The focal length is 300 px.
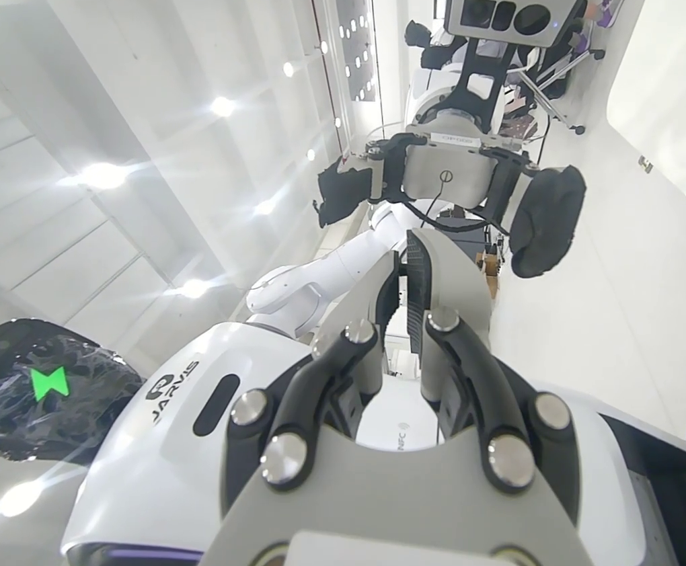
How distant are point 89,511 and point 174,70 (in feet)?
15.698

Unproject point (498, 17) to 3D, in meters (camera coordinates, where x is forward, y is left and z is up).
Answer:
(0.141, -0.088, 0.153)

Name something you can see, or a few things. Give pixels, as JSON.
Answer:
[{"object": "zip tie", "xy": [431, 199]}]

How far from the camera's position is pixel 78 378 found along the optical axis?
1.781 feet

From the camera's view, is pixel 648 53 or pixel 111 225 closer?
pixel 648 53

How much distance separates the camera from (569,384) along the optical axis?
6.176 ft

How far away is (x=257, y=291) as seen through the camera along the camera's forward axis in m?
0.619

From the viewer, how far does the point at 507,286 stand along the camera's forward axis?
3687 millimetres

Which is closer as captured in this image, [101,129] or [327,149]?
[101,129]

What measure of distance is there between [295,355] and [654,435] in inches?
20.89

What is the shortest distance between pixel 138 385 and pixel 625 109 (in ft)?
2.906

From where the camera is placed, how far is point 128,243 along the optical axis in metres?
4.124

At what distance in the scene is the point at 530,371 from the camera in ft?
8.549

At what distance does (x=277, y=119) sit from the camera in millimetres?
5196

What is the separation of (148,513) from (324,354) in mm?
392

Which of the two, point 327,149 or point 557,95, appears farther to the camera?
point 327,149

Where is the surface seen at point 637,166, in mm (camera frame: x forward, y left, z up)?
(1208, -1507, 591)

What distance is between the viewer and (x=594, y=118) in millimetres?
1647
